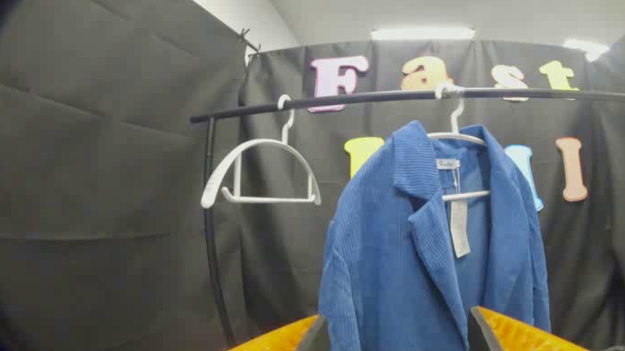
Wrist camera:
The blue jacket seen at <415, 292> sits 30.9 centimeters from the camera.
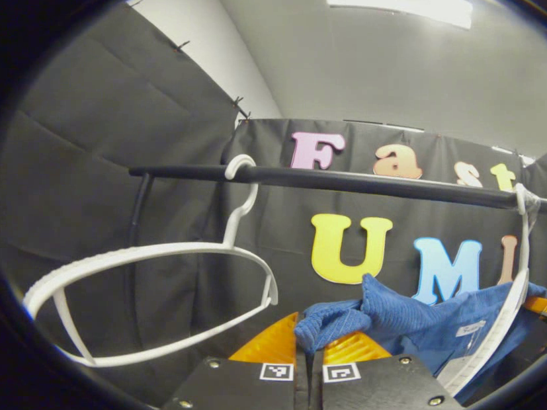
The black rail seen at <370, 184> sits 15.8 centimeters from the camera.
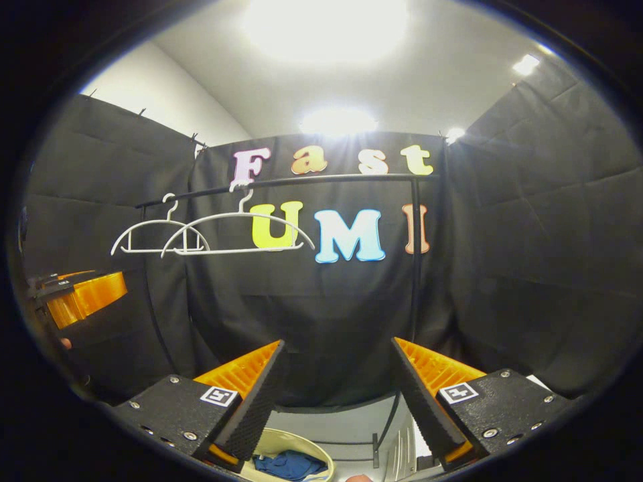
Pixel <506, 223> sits 55.9 centimeters from the camera.
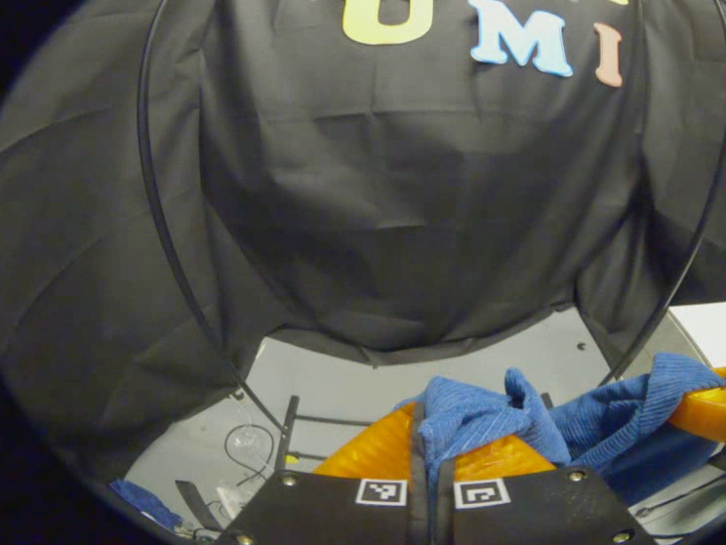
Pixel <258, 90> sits 77.3 centimeters from the camera.
